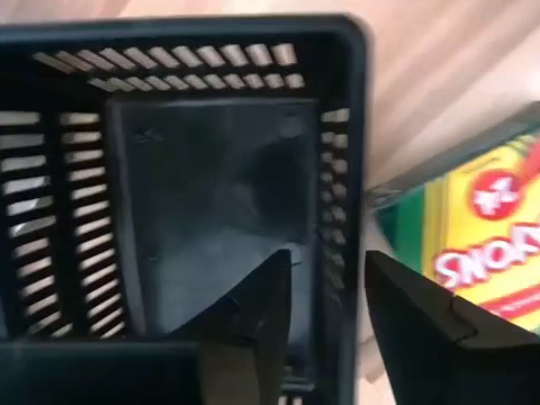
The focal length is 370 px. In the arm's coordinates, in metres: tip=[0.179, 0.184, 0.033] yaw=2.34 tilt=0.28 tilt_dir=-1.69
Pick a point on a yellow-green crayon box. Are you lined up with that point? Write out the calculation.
Yellow-green crayon box: pixel (529, 235)
Where the gripper would land: (335, 252)
Offset right in the picture ≈ 0.061 m
Offset up in the picture ≈ 0.009 m
Picture right, in the arm's axes = (cos(yaw), sin(yaw)) = (cos(2.34), sin(2.34)) = (-0.696, 0.718)
Picture up, in the arm's axes = (-sin(yaw), cos(yaw)) = (-0.718, -0.696)
Move = offset right × picture right + offset up × picture up = 0.061 × (-0.696, 0.718) + 0.009 × (-0.718, -0.696) = (-0.049, 0.038) m
Goal = tip + move = (0.179, 0.184) + (-0.049, 0.038) = (0.130, 0.222) m
Length of the move = √((-0.049)² + 0.038²) = 0.062 m
Lined up (within 0.02 m)? 0.062 ≥ 0.02, so no
